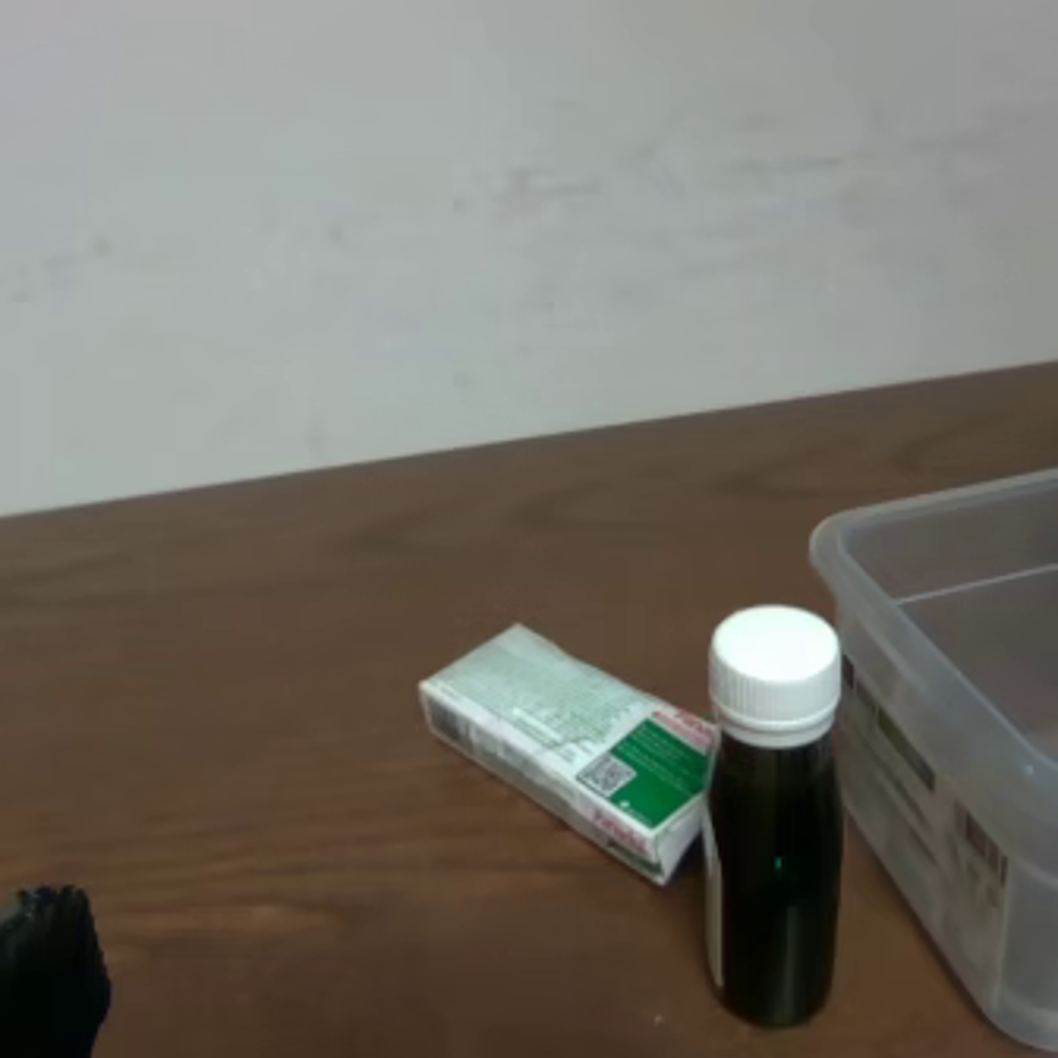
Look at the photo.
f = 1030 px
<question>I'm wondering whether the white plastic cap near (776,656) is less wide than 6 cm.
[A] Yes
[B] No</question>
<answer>[A]</answer>
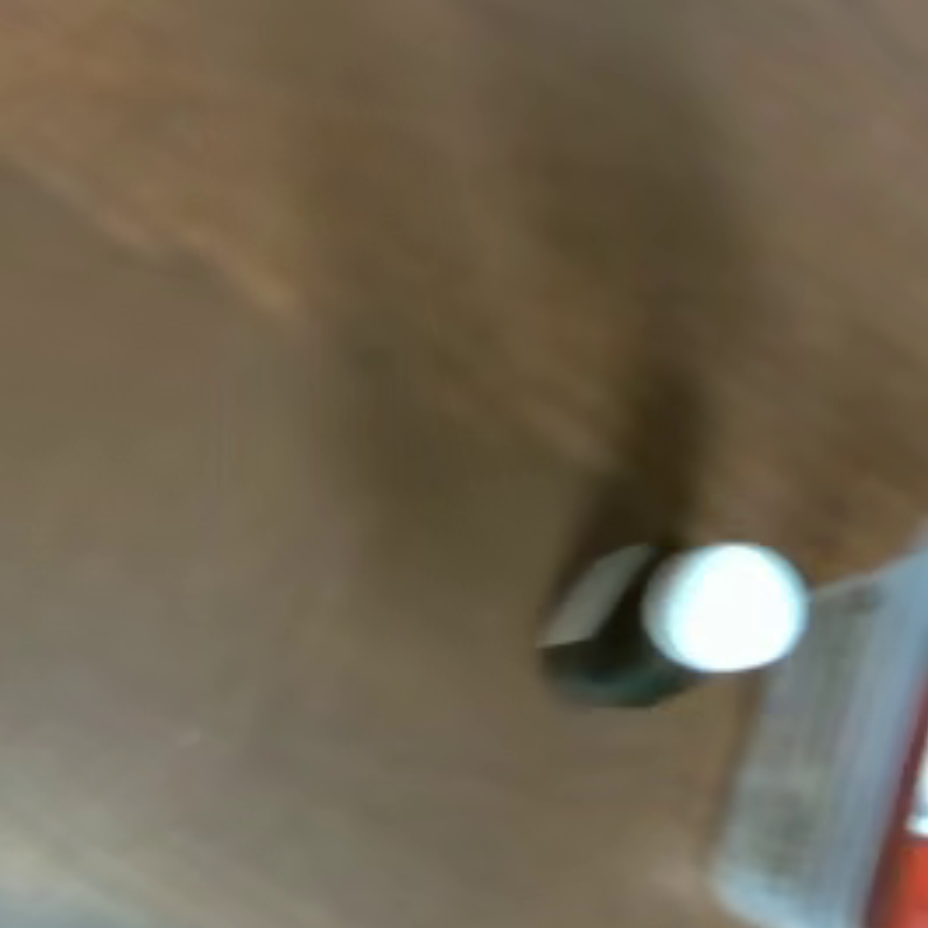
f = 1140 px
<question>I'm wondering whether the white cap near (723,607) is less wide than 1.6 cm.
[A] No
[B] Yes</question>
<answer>[A]</answer>
